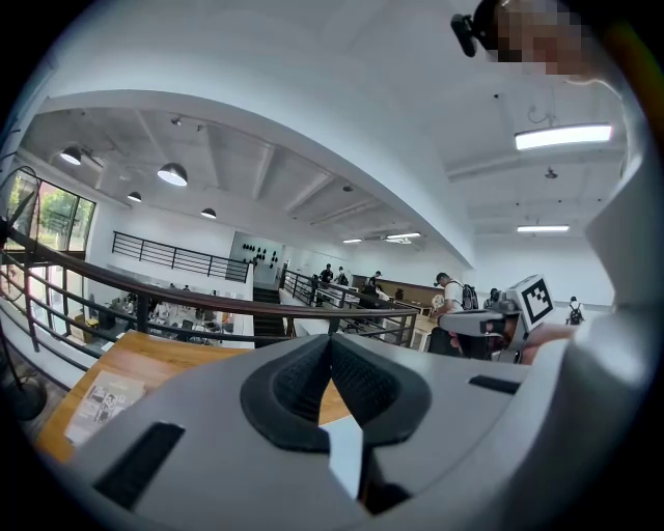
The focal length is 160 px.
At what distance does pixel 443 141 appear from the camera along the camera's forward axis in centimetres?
179.7

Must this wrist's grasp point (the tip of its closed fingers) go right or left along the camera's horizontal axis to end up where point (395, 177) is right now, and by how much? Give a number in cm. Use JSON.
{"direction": "right", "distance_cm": 68.7}

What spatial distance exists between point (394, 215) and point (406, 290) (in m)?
2.973

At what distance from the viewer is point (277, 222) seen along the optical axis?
20.673ft

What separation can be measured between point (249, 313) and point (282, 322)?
4.741 meters

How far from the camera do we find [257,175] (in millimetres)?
4037

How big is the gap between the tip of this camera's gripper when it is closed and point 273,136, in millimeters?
1310

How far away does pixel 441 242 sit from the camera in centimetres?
236.1

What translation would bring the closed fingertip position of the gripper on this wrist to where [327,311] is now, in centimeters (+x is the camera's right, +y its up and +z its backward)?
(-1.7, -32.9, -101.9)

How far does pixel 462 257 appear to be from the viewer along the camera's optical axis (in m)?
2.959

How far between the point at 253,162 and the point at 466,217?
5.527 m

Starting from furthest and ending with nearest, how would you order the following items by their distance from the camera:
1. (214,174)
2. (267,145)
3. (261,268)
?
(261,268) → (214,174) → (267,145)

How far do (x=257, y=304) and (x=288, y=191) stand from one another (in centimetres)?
475.8

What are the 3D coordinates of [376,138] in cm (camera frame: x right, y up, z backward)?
(47.8, 122.7, -130.0)

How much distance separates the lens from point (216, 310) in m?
0.748

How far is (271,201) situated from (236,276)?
3.328m

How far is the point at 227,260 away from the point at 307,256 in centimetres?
353.6

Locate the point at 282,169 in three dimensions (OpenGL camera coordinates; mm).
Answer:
(-1195, 2378, -3670)

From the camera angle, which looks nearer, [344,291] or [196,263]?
[344,291]

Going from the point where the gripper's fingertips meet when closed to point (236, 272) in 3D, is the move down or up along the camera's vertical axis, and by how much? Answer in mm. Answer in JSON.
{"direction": "down", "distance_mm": 431}

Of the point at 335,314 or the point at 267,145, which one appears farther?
the point at 267,145

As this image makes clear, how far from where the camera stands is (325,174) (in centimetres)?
356.1

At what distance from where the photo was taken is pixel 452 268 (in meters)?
4.384

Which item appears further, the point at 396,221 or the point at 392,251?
the point at 392,251

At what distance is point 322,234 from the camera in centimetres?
740.3

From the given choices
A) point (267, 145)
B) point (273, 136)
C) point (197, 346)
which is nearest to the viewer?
point (197, 346)

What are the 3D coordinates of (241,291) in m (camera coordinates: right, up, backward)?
(-3.402, -1.238, -5.582)
